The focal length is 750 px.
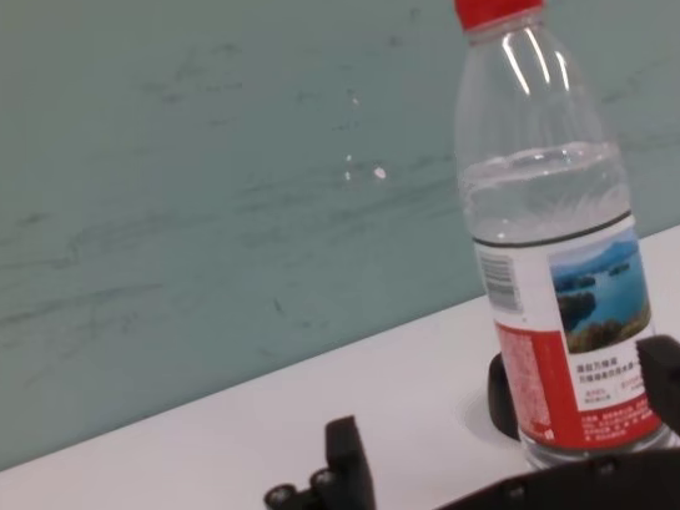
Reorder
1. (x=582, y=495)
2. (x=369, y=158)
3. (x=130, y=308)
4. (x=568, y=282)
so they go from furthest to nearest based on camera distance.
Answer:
(x=369, y=158), (x=130, y=308), (x=568, y=282), (x=582, y=495)

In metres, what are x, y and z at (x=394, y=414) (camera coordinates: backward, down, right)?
(-0.457, 0.098, 0.034)

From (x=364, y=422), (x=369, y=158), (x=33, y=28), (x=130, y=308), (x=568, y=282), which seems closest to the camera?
(x=568, y=282)

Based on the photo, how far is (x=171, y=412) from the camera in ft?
1.805

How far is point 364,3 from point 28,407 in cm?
37.7

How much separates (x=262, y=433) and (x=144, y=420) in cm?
11.7

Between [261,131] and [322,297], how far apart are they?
0.444ft

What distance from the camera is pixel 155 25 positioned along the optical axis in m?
0.512

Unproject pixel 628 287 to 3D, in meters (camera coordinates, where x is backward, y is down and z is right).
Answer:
(-0.288, 0.012, 0.110)

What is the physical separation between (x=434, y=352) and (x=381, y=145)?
164 millimetres

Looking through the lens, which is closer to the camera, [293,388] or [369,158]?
[293,388]

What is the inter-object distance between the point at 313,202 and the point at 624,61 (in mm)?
290

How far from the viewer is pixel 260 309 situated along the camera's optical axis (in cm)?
56.7

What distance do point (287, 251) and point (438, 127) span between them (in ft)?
0.504

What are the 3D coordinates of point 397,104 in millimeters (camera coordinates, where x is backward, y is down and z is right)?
(-577, -116, 44)

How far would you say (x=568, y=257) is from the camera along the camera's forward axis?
281 millimetres

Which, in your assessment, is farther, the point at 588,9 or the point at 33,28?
the point at 588,9

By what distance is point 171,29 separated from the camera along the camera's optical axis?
0.516 meters

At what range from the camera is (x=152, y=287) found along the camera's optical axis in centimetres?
53.9

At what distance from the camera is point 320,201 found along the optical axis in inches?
22.41

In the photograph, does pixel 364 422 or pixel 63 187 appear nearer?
pixel 364 422

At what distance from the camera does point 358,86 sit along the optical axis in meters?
0.565

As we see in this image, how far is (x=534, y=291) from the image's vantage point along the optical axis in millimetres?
290
